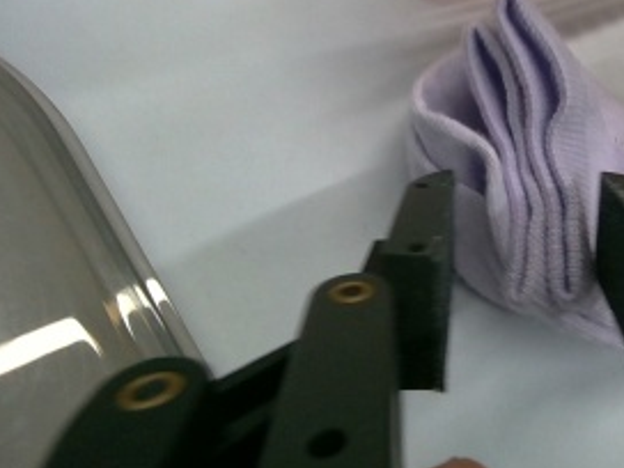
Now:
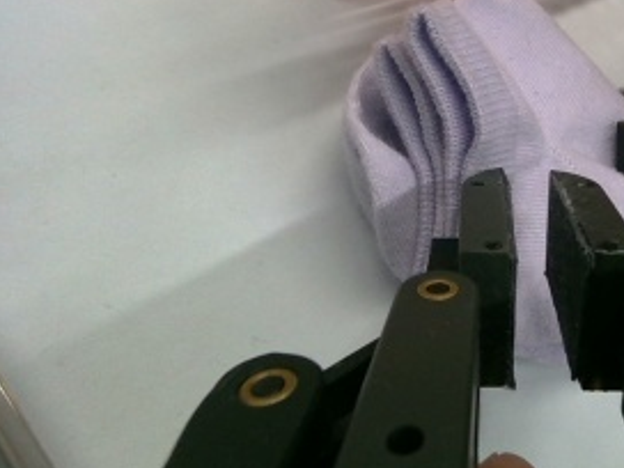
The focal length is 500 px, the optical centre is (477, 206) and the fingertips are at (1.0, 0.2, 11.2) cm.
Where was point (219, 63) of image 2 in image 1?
[318, 48]
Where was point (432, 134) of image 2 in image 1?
[516, 108]
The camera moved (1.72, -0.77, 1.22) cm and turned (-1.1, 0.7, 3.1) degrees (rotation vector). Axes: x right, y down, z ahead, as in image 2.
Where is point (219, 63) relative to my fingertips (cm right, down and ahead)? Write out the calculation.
In image 1: (318, 48)
Lens distortion: small
With the camera's turn undone = (318, 48) rotated by (1.1, -0.7, -3.1) degrees = (302, 46)
Shift in x = 302 - 219 = 83 px
Pixels from centre = 302 - 477 = -175 px
Depth = (focal length * move right - pixels from centre * move ahead) / shift = (500 * 1.72 - (-175) * 1.22) / 83 = (860 - (-213.5)) / 83 = 1073.5 / 83 = 12.9 cm
Right of the camera = (x - centre x) * depth / focal length = (219 - 477) * 12.9 / 500 = -6.7 cm
Down from the camera = (y - centre y) * depth / focal length = (63 - 206) * 12.9 / 500 = -3.7 cm
From the fingertips = (right, down, depth) - fingertips = (-6.7, -3.7, 12.9) - (1.0, 0.2, 11.2) = (-7.7, -3.9, 1.7) cm
Would the fingertips close on that exact spot? no
